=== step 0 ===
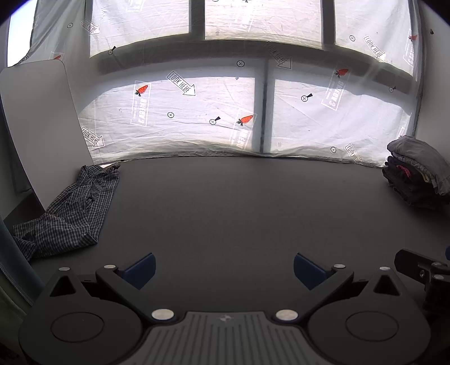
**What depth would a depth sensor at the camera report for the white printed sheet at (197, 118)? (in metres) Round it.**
0.94

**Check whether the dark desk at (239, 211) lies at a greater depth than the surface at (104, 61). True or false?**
False

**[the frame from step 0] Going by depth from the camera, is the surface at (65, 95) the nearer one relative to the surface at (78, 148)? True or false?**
True

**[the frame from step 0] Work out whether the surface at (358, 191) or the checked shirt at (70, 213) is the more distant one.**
surface at (358, 191)

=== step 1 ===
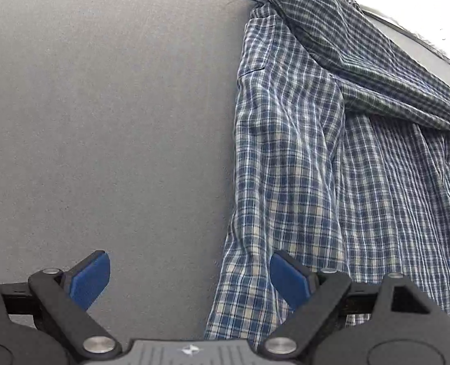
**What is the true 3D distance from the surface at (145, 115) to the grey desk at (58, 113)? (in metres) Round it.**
0.07

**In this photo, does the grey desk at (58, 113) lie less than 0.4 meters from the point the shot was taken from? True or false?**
True

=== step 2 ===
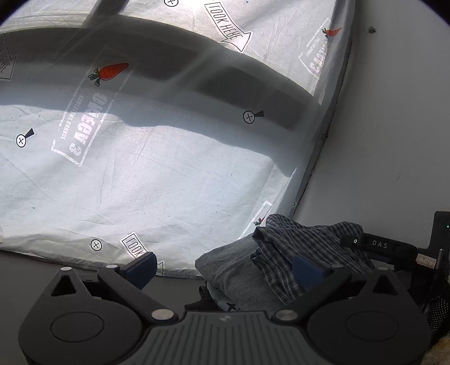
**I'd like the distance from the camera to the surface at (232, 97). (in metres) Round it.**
0.38

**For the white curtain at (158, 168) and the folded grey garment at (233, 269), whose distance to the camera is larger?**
white curtain

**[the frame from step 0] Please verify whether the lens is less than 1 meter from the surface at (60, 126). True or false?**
True

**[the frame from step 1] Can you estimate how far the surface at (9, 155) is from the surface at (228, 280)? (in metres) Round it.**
0.19

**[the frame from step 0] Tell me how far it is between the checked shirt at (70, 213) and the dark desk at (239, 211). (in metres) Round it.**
0.55

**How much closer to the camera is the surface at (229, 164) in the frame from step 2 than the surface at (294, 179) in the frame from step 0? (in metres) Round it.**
0.31

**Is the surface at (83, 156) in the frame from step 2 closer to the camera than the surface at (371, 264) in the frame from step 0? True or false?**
True

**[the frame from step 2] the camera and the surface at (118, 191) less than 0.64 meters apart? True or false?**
True

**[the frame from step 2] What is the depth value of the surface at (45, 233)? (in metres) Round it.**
0.35

